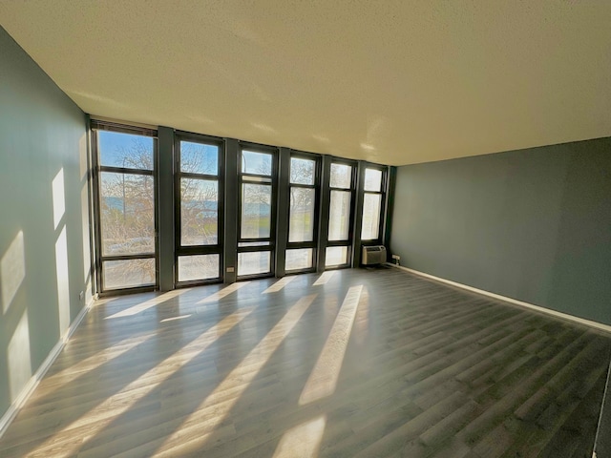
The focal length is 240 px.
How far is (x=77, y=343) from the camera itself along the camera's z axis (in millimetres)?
2520

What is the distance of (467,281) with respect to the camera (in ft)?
15.9

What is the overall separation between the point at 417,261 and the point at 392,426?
15.4 ft

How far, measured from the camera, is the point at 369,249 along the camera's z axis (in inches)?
242

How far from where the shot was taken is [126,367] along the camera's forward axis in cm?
219

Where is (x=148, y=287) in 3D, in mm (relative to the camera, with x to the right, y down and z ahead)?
(-2645, 989, 3982)

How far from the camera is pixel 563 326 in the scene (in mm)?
3389

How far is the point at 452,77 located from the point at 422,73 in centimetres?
27

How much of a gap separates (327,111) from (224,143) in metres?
2.24

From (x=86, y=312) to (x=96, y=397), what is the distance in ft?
6.05

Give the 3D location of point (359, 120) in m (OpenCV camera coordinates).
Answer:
(0.71, -1.43, 3.12)

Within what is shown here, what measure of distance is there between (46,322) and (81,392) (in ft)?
2.66

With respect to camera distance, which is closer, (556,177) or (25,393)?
(25,393)

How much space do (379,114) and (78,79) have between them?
3.18m

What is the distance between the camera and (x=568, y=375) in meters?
2.34

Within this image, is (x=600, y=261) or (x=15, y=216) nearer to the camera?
(x=15, y=216)

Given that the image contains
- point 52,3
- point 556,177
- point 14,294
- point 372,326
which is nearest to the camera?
point 52,3

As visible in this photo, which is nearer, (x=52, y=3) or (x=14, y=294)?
(x=52, y=3)

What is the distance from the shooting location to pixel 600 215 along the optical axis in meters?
3.35

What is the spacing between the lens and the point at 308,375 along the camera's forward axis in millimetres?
2191

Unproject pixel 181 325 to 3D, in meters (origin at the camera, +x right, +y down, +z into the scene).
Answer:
(-1.54, 1.21, 2.95)

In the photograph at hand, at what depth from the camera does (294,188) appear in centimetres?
518

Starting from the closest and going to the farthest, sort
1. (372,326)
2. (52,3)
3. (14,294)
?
(52,3) < (14,294) < (372,326)
